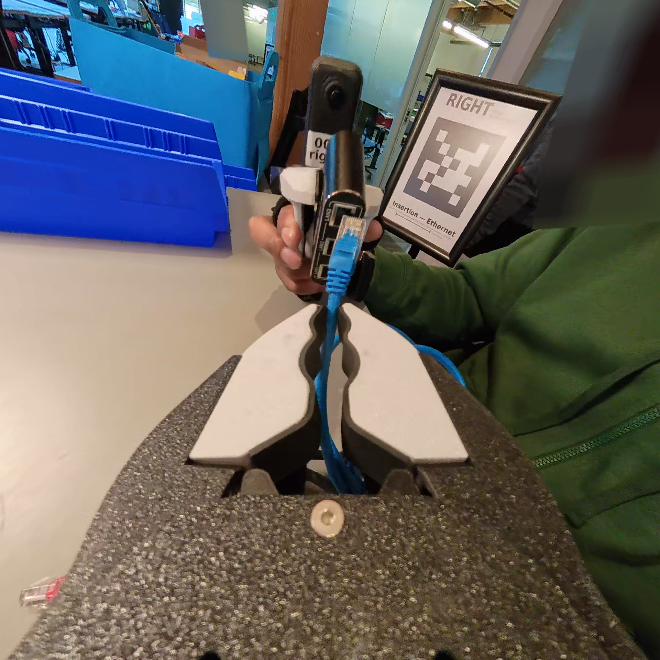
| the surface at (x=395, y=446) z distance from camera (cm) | 7 |
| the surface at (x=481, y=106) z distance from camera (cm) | 52 |
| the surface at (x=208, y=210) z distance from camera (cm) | 32 |
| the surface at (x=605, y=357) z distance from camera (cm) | 28 |
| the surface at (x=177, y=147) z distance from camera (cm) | 43 |
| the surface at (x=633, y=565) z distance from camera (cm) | 22 |
